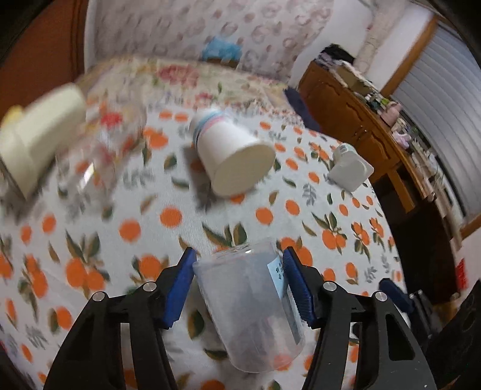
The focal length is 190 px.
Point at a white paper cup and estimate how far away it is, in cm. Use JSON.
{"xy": [234, 159], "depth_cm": 14.8}
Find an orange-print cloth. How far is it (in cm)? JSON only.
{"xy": [150, 228], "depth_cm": 15.2}
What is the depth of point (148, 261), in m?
0.137
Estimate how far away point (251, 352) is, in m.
0.080
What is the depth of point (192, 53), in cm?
135.7
